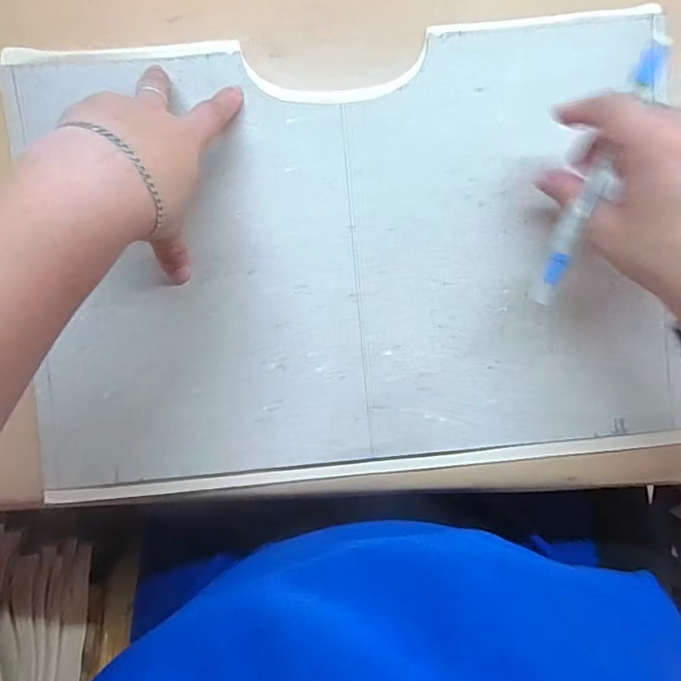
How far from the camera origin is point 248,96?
0.36m

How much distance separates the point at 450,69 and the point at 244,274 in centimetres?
19.8

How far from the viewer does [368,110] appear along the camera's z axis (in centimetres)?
35.4

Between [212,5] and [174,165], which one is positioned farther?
[212,5]

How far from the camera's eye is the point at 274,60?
361mm

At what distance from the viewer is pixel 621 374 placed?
13.38 inches

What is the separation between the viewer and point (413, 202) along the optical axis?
35.2cm

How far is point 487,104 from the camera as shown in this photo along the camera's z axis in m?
0.35

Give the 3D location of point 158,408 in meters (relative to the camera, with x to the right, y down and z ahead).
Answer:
(-0.118, 0.044, 0.345)

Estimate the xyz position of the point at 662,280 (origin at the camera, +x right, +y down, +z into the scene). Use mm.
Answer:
(164, -31, 260)

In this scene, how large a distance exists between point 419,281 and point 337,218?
0.230 ft

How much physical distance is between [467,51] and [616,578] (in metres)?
0.33

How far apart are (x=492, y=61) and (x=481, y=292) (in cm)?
15.8

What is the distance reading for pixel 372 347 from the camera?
346 mm

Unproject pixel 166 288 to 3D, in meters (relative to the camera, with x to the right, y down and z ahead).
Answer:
(-0.117, -0.036, 0.357)

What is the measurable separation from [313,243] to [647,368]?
0.775ft

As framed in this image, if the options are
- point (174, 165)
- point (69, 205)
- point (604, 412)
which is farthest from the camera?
point (604, 412)

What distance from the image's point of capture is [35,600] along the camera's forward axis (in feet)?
1.80

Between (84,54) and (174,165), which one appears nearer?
(174,165)

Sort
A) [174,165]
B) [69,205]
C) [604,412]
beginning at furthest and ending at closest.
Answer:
[604,412] > [174,165] > [69,205]

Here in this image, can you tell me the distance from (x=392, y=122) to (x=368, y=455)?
0.735 feet

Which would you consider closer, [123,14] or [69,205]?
[69,205]

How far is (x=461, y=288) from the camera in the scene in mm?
349
